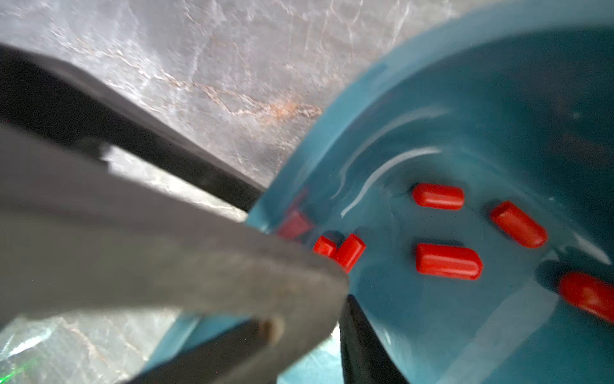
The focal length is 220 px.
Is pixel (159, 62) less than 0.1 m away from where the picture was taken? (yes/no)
no
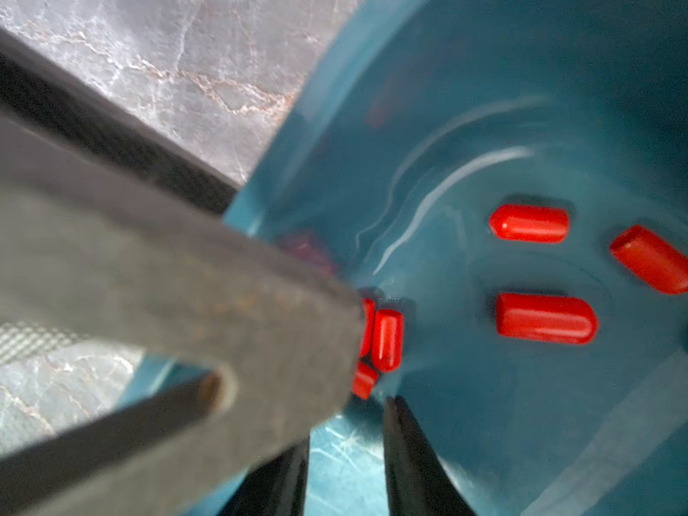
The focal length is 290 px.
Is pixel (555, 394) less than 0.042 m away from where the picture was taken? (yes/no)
no
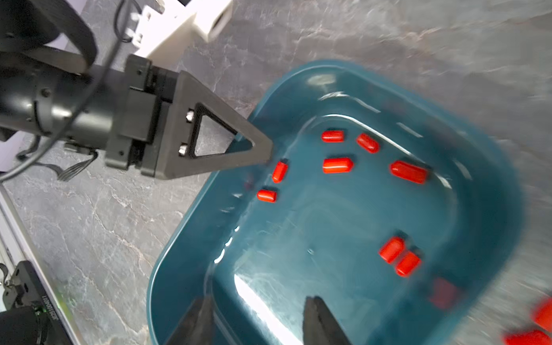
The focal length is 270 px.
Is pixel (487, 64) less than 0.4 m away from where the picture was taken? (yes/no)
yes
